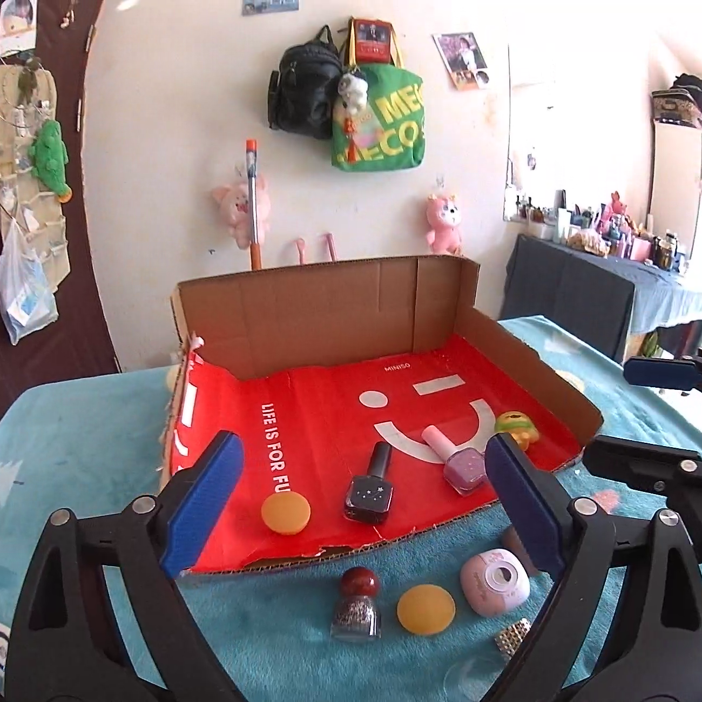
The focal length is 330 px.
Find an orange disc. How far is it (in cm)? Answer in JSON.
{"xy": [285, 512], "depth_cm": 22.1}
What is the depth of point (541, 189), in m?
1.291
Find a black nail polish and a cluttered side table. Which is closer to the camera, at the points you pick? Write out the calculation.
Black nail polish: at (371, 492), depth: about 23.7 cm
Cluttered side table: at (608, 281), depth: about 90.0 cm
Compare the depths: 23.7 < 90.0
Closer: black nail polish
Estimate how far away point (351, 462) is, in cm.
28.6
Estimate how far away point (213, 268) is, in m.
1.146
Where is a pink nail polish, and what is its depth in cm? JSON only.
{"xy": [460, 465], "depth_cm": 26.1}
